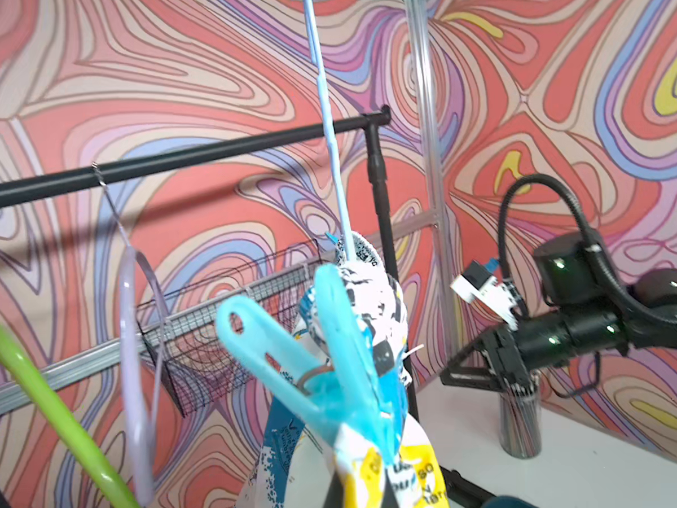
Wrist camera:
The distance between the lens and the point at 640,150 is 65 centimeters.
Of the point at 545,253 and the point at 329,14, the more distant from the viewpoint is the point at 329,14.
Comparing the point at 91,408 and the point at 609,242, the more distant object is the point at 609,242.
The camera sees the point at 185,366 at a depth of 71 centimeters.
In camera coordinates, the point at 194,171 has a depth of 70 centimeters.
